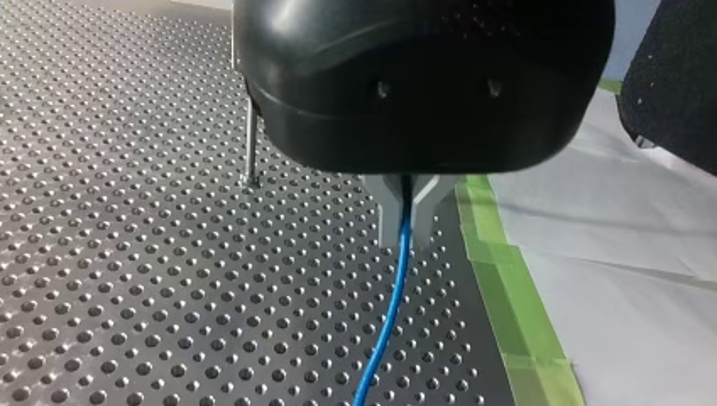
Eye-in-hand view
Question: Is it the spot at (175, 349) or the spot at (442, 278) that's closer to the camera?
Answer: The spot at (175, 349).

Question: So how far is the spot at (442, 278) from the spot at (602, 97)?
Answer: ~0.55 m.

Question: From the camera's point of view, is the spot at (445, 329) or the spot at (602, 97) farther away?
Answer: The spot at (602, 97).

